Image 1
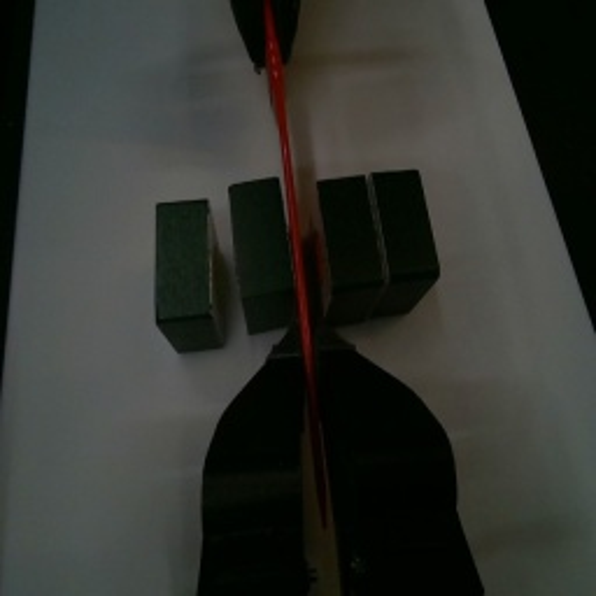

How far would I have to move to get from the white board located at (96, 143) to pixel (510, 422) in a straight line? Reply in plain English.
About 21.5 cm.
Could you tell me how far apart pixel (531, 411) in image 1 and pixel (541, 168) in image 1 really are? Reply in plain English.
approx 9.8 cm
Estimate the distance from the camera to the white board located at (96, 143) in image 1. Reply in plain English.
It's 17.4 cm away.
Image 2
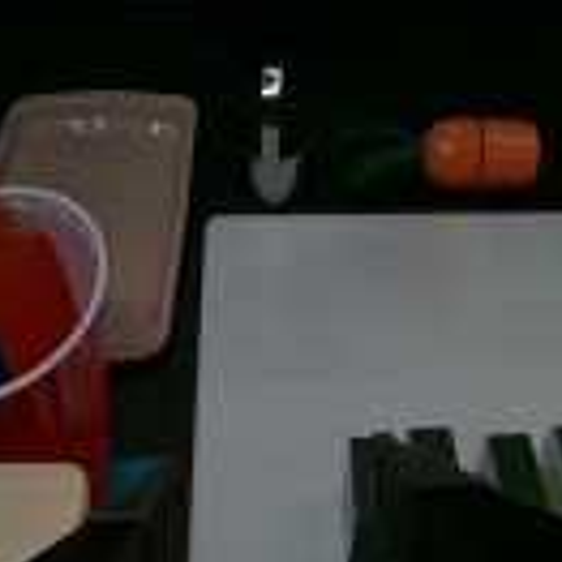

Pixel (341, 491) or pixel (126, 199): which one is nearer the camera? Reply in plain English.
Pixel (341, 491) is closest.
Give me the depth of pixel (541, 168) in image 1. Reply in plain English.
I'd estimate 19.2 cm.
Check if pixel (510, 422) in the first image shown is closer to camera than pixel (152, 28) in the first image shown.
Yep.
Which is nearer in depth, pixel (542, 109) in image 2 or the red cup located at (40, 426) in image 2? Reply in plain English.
The red cup located at (40, 426) in image 2, by the look of it.
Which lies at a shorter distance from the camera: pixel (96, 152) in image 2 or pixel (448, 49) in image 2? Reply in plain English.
Pixel (96, 152) in image 2 is in front.
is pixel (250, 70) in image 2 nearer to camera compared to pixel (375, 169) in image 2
Nope.
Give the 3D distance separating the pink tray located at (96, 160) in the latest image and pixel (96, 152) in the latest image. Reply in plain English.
Approximately 0.8 cm.
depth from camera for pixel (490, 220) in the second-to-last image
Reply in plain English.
I'd say 18.2 cm.
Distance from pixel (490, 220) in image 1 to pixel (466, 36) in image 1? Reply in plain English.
It comes to 8.6 cm.
